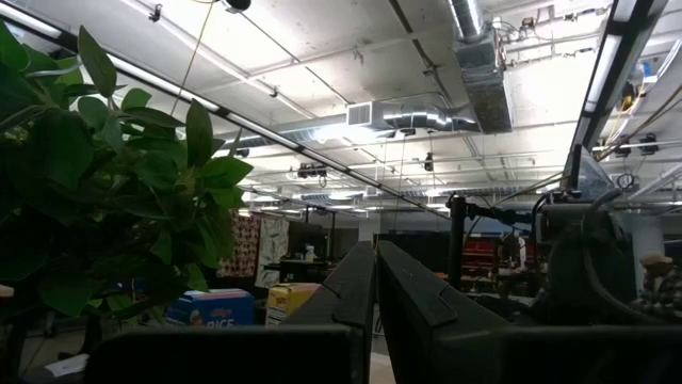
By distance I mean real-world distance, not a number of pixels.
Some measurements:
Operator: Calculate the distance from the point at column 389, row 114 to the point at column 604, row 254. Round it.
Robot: Approx. 3.4 m
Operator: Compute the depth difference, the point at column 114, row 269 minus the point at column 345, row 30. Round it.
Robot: Approx. -2.8 m
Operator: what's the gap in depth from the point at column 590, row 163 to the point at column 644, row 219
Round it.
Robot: Approx. 4.4 m
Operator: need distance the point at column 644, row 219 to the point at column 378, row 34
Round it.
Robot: Approx. 5.4 m
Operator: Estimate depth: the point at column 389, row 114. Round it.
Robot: Approx. 3.5 m
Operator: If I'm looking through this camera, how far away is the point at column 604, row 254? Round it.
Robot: Approx. 0.3 m
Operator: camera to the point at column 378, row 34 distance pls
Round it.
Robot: Approx. 3.0 m
